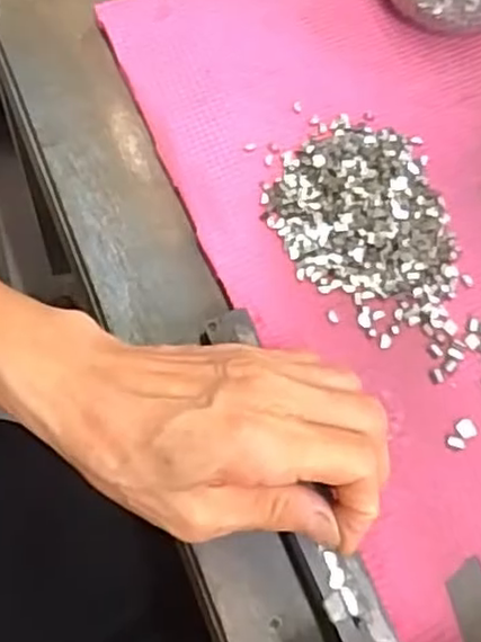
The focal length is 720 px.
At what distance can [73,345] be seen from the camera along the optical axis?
11.52 inches

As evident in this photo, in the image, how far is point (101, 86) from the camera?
396 mm

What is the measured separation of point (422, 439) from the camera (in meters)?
0.355

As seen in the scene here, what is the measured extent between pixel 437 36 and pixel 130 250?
0.753 feet

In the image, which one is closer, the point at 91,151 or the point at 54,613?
the point at 91,151

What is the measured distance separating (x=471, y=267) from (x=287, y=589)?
0.585 ft

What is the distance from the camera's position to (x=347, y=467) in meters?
0.279

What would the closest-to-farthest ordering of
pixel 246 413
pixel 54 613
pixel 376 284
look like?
pixel 246 413 → pixel 376 284 → pixel 54 613

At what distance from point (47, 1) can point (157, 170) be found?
132mm

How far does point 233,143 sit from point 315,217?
6.2cm

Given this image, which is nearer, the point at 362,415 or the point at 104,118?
the point at 362,415

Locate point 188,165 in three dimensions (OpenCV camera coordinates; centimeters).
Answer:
(-2.8, -8.5, 38.1)

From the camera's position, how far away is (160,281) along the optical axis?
36.7 cm

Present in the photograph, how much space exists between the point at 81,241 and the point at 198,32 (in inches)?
5.65

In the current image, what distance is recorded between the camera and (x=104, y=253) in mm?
368

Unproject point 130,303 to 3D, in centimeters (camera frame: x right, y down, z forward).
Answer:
(-5.6, -1.0, 36.2)

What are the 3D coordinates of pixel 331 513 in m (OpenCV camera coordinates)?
(0.034, 0.071, 0.297)

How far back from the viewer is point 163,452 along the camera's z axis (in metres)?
0.272

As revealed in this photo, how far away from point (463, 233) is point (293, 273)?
0.310ft

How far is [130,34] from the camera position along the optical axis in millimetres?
393

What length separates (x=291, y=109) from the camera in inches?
15.54

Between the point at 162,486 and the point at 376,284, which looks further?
the point at 376,284

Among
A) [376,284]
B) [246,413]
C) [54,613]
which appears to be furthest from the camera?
[54,613]
